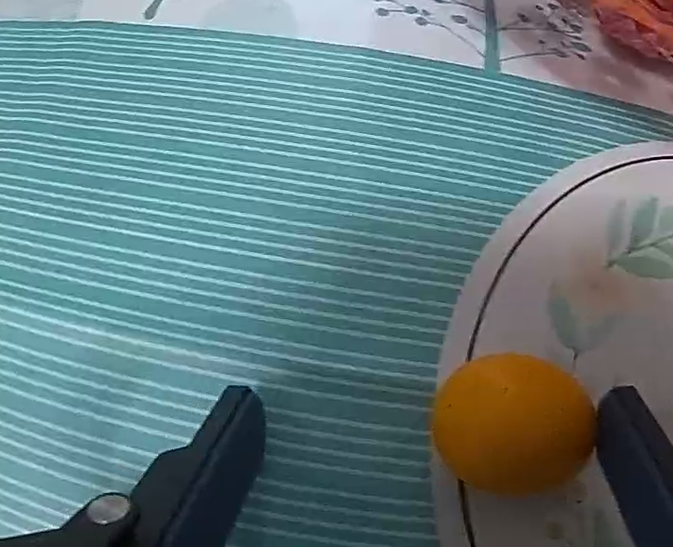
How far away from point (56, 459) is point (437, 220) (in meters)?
0.12

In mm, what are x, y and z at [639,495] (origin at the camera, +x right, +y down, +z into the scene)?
(51, 39, 83)

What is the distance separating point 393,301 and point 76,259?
0.09m

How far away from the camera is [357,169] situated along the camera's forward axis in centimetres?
16.2

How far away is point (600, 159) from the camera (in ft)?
0.55

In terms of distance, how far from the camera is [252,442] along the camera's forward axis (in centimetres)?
11.0

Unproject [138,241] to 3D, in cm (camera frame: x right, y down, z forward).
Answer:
(-5.5, -0.8, 15.1)

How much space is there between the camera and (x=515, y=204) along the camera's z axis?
0.519 feet

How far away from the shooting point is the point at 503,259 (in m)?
0.15

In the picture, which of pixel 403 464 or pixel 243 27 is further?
pixel 243 27

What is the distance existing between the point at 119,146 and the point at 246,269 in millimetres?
60

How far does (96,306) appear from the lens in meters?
0.14

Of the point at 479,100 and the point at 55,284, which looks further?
the point at 479,100

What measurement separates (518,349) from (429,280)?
2.9cm

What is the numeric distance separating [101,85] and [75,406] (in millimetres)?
107

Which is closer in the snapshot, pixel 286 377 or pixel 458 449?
pixel 458 449

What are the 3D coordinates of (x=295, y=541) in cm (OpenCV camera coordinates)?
(-1.1, 6.0, 11.8)

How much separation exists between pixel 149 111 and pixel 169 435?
3.96 inches

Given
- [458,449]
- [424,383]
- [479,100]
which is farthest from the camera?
[479,100]

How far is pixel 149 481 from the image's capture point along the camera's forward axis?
8.5 cm

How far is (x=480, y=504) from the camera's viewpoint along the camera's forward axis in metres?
0.12

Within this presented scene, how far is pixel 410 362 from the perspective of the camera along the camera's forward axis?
0.451 feet

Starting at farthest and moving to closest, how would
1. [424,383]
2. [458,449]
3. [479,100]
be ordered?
[479,100]
[424,383]
[458,449]
